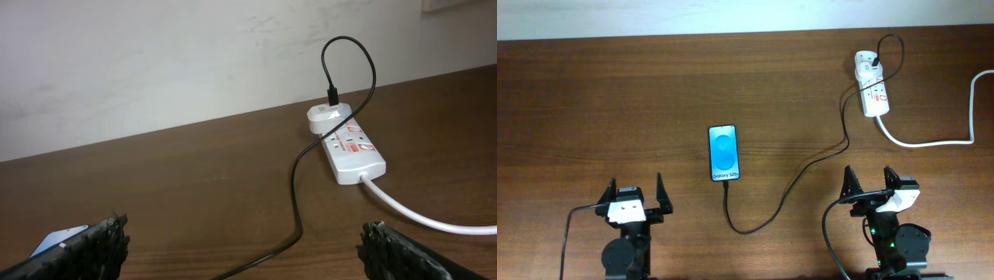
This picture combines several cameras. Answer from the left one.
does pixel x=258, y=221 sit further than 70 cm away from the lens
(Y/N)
N
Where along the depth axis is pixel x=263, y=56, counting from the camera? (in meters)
about 0.563 m
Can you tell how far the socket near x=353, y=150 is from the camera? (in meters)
about 0.359 m
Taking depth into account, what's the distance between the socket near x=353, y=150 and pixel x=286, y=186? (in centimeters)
about 10.8 cm
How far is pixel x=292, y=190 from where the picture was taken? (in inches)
about 13.9 in
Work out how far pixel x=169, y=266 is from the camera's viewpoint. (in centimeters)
about 29.4 cm
